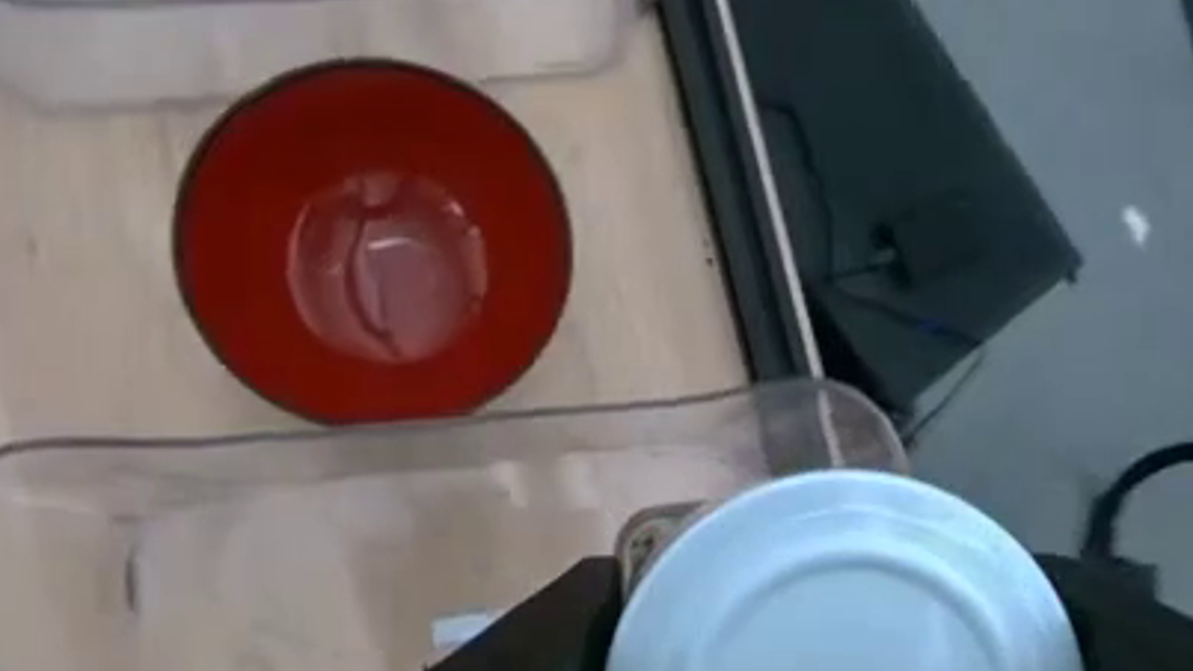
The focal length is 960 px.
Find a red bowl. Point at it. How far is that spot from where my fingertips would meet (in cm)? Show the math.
Where the fingertips would meet: pixel (822, 588), depth ≈ 10.9 cm
Red bowl: pixel (372, 230), depth ≈ 31.8 cm
Forward = object depth - fingertip depth = 31.8 - 10.9 = 20.9 cm
Right of the fingertips ≈ -13.0 cm
Down from the fingertips ≈ -8.4 cm
Total distance = √(forward² + right² + down²) = √(20.9² + (-13.0)² + (-8.4)²) = 26.0 cm
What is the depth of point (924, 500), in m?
0.087
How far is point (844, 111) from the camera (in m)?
0.776
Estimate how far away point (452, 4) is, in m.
0.368
